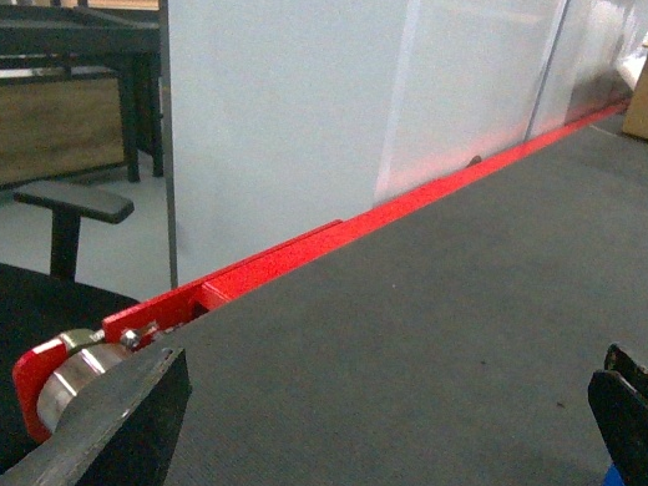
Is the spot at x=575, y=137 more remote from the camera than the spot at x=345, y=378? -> Yes
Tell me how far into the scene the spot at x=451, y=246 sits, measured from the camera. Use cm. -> The camera is 62.1 centimeters from the spot at x=451, y=246.
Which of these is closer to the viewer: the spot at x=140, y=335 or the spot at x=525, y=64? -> The closer one is the spot at x=140, y=335.
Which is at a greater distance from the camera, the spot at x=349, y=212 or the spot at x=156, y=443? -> My answer is the spot at x=349, y=212.
